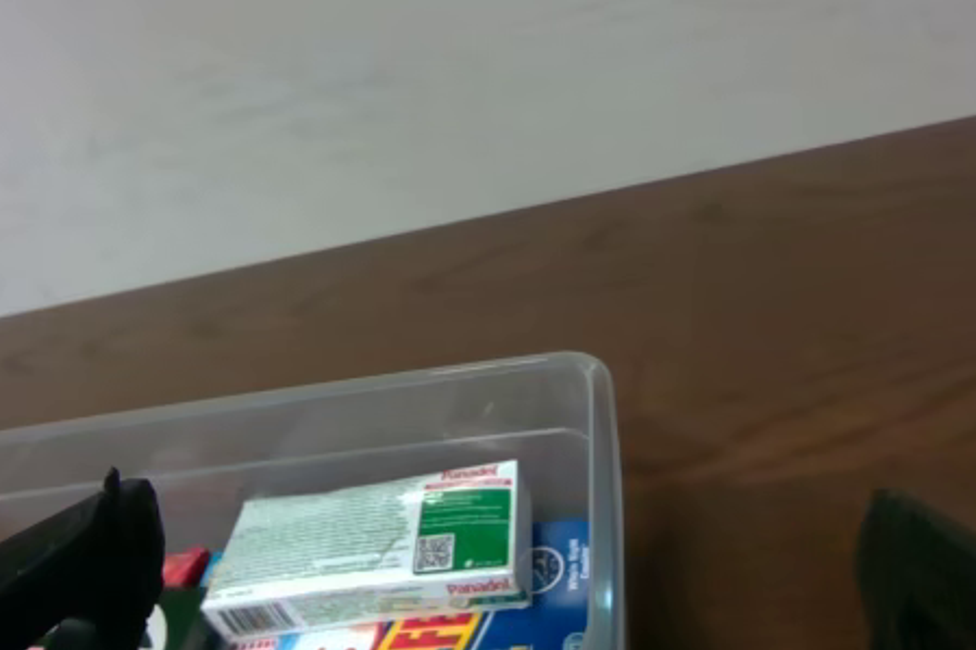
Q1. What size is the white Panadol box along its longest edge, in inches? Reply in plain English.
A1. My estimate is 4.7 inches.

Q2. Depth estimate for the white Panadol box, please. I need it in inches. Reply in plain English.
A2. About 9.8 inches.

Q3. Determine the physical width of the white Panadol box. I need it in inches. Reply in plain English.
A3. Something like 1.9 inches.

